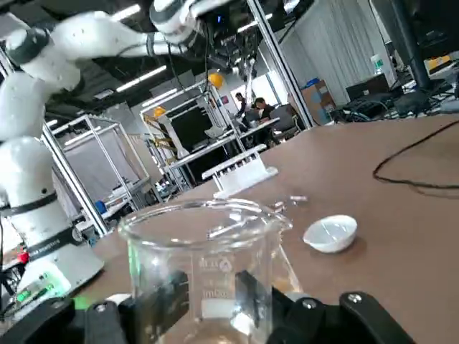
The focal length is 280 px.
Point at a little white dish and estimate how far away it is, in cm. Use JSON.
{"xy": [330, 234], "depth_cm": 35.6}
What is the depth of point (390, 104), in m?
0.933
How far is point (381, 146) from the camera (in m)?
0.647
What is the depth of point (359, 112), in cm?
103.3
